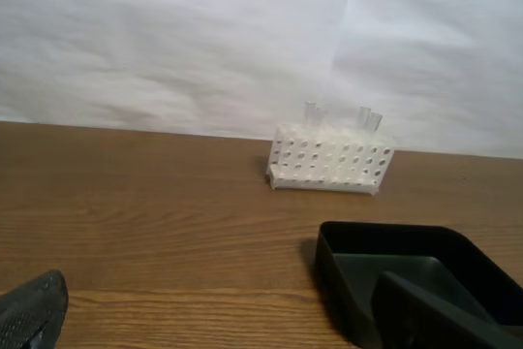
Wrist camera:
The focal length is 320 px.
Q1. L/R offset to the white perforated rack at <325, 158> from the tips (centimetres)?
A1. My estimate is 14.4 centimetres right.

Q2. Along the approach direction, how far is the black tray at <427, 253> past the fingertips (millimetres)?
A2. Around 248 millimetres to go.

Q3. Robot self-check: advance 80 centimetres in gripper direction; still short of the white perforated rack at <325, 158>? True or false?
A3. False.

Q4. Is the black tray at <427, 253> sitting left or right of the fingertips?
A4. From what I can see, right.

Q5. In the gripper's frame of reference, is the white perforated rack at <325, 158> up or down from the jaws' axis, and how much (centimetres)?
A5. It's 12.1 centimetres down.

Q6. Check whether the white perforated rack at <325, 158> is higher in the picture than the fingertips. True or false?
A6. True.

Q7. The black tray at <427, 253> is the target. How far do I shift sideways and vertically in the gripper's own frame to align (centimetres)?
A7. Move 24.6 centimetres right and 18.5 centimetres down.

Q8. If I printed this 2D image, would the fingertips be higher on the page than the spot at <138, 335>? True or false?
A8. True.

